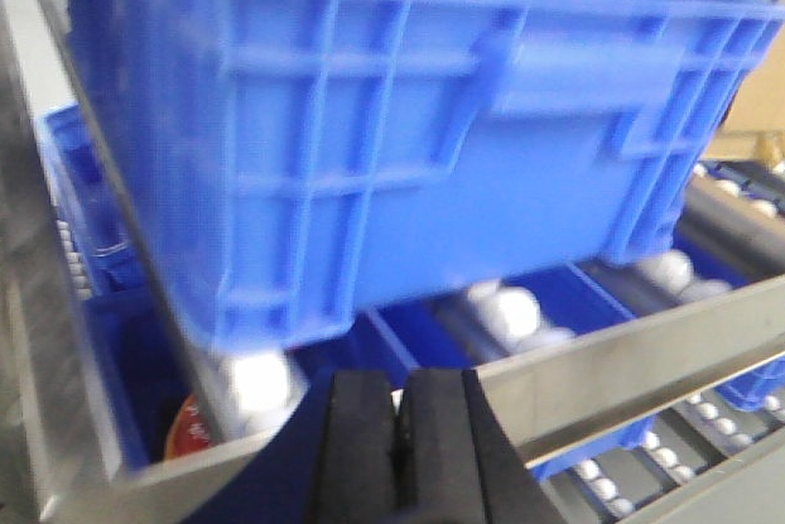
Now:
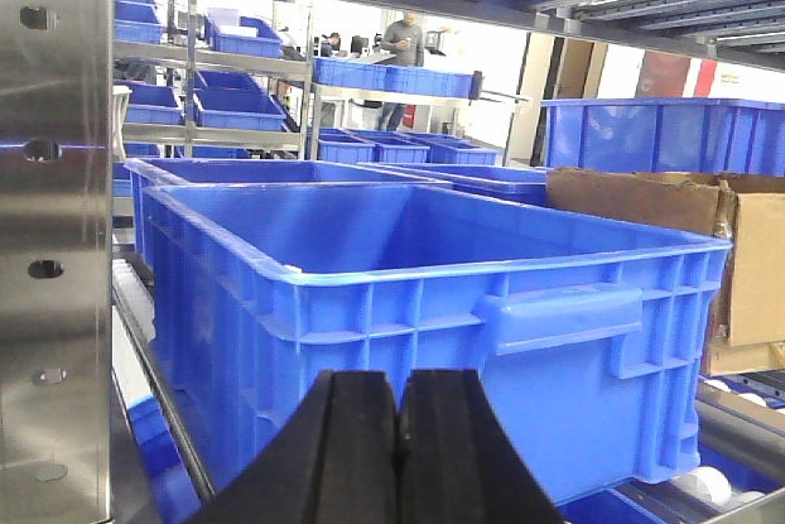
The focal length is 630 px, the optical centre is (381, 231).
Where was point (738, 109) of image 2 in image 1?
out of view
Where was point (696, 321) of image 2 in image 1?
[720, 101]
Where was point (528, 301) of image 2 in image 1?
[544, 48]
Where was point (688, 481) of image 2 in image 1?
[653, 262]
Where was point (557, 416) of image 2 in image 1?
[538, 190]
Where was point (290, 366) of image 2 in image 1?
[217, 96]
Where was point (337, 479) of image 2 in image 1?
on the gripper
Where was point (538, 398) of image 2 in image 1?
[522, 169]
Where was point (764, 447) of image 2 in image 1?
[732, 239]
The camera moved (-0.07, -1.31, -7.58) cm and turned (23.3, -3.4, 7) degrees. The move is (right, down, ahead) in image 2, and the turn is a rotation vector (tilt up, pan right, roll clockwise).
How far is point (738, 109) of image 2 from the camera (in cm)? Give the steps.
Same point in image 1: out of view, so can't triangulate
Estimated depth ~ 94.0 cm
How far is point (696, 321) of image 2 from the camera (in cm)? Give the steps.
Same point in image 1: (720, 101)
Lens distortion: small
Corrected for the turn = (720, 101) rotated by (-23.3, 3.4, -7) degrees = (762, 316)
Disparity in x = 762 - 696 = 66 px
Pixels from centre = 762 - 381 = 381 px
Depth = (focal length * move right - pixels from centre * move ahead) / disparity = (630 * (-0.07) - 381 * (-7.58)) / 66 = (-44.1 - (-2887.98)) / 66 = 2843.88 / 66 = 43.1 cm
